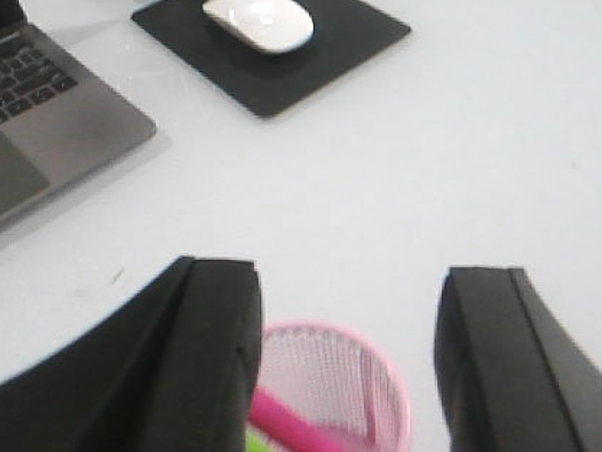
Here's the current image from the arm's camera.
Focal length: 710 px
Distance of the spot at (393, 413) from camera < 20 inches? Answer in JSON. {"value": true}
The spot at (280, 309) is how far from the camera? Answer in inches. Answer in JSON. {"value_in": 16.4}
Give me the range from the camera to the spot at (254, 123). Answer in inches. Answer in JSON. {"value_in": 20.5}
